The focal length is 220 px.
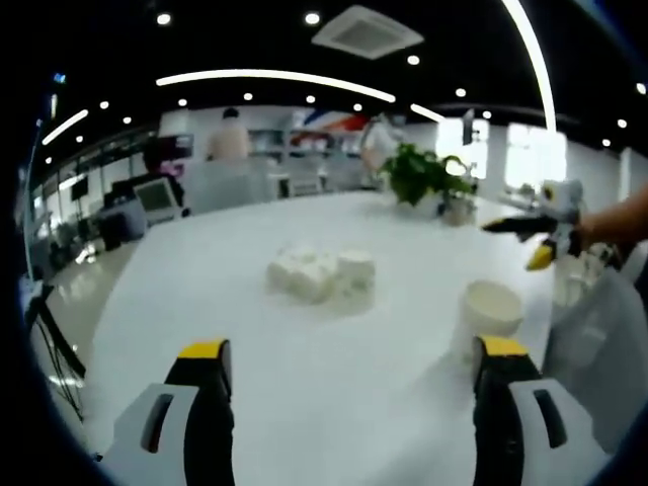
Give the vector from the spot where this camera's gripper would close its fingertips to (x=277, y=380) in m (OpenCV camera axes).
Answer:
(-0.071, 0.092, 0.072)

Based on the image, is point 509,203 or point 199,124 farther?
point 199,124

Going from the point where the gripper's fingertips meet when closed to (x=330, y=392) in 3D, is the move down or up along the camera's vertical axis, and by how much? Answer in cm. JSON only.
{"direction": "down", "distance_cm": 9.7}

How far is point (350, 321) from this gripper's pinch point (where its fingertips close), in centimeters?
17.9

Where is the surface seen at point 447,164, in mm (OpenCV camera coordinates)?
(380, -316, 701)

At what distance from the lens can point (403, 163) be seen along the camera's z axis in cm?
73.6

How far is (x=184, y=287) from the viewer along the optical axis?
33.7cm

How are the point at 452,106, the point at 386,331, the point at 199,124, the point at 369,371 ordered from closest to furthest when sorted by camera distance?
the point at 369,371
the point at 386,331
the point at 199,124
the point at 452,106

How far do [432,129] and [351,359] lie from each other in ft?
22.56

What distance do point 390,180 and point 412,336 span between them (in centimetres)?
72.3

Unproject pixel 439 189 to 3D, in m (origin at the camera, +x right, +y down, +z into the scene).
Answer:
(0.370, -0.232, 0.769)

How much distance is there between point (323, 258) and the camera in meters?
0.35

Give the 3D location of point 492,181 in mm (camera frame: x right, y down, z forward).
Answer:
(3715, -1700, 4343)

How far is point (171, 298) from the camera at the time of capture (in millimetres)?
298

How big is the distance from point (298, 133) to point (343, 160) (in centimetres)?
141.9

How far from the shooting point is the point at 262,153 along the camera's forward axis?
4.52m

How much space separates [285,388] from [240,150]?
238.2 cm

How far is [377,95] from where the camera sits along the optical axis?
3789 millimetres

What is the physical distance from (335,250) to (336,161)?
492.4 cm

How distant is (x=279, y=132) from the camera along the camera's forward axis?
461.0 centimetres

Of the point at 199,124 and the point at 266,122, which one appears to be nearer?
the point at 199,124

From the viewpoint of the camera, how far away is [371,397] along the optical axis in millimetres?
182

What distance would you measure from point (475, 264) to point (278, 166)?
5.22m

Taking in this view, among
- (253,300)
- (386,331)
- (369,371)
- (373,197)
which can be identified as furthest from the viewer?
(373,197)

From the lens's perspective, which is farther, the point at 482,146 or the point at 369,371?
the point at 482,146

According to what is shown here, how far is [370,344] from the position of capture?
25.3cm

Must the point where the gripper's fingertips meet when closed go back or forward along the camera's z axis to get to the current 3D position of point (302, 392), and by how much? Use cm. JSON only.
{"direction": "forward", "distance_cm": 6.1}
